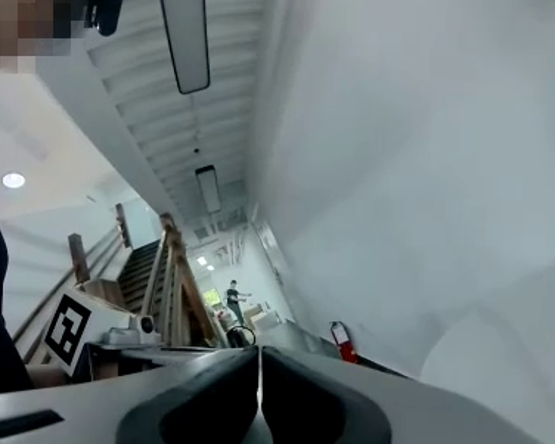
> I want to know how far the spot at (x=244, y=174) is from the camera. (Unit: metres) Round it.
3.14m.
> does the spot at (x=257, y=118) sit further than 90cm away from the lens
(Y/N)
Y.
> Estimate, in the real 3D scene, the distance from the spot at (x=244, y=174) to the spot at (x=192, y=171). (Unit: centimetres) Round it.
82cm.
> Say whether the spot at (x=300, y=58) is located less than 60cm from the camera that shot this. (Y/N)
N.
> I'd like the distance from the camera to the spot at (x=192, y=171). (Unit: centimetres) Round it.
253cm.
